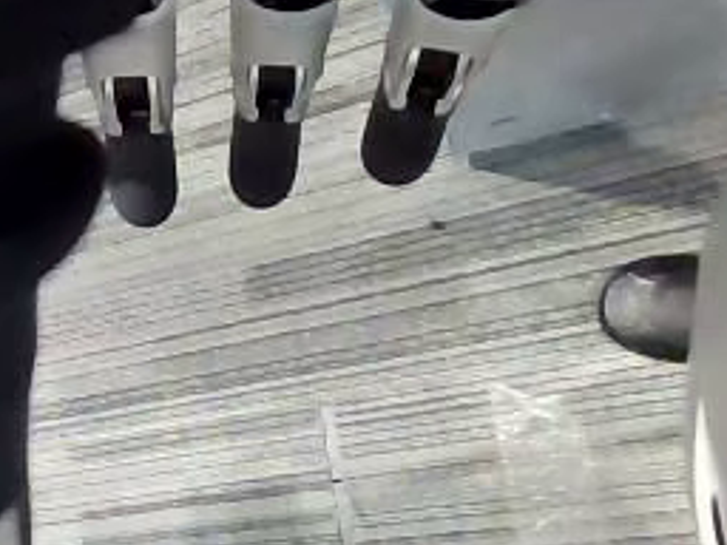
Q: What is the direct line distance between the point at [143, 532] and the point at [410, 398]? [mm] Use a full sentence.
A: A straight line from the point at [143, 532] to the point at [410, 398] would be 240 mm long.
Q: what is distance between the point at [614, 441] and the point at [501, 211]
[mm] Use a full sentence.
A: The estimated distance from the point at [501, 211] to the point at [614, 441] is 166 mm.
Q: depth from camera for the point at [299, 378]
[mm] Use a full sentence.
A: From the viewpoint of this photo, the point at [299, 378] is 632 mm away.
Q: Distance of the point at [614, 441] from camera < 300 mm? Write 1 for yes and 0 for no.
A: 0
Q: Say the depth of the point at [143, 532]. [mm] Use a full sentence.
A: From the viewpoint of this photo, the point at [143, 532] is 657 mm away.
